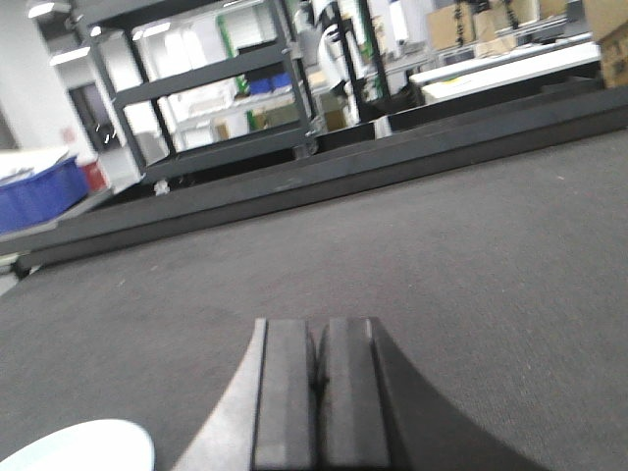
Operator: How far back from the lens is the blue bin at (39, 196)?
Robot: Close to 1693 mm.
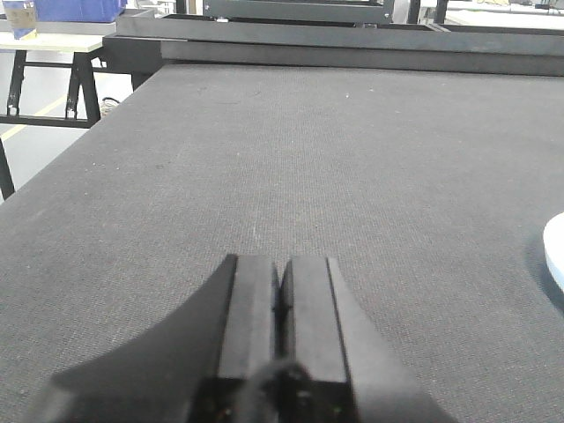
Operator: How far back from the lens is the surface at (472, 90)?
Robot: Close to 815 mm.
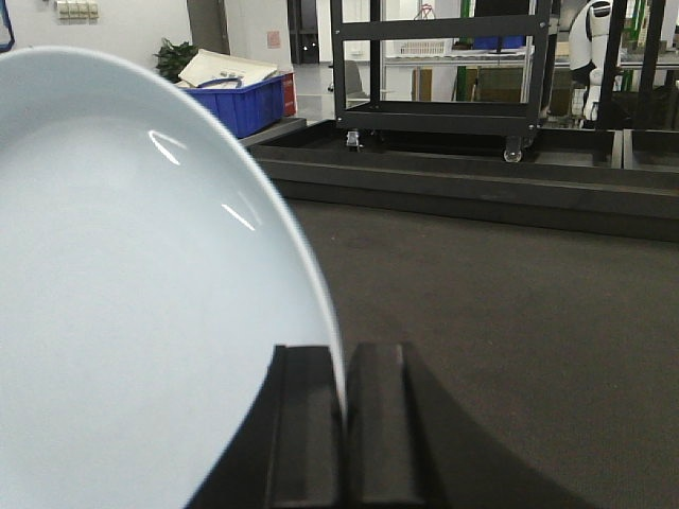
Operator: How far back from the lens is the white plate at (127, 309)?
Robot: Close to 161 mm.
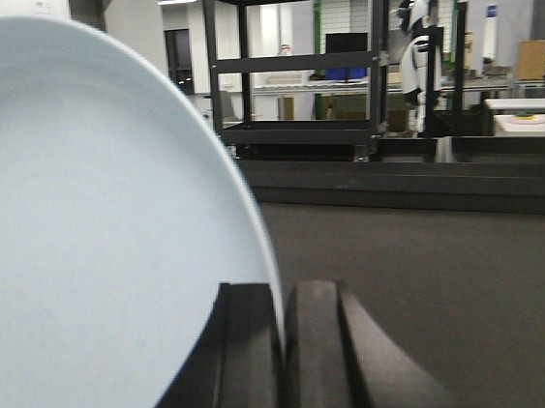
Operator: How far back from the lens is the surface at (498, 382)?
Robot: Close to 522 mm.
